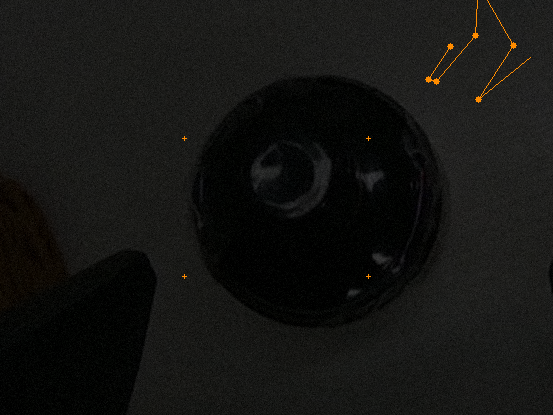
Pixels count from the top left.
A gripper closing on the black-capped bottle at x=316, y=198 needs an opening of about 2.2 inches.
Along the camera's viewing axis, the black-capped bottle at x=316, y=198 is 5.4 inches out.
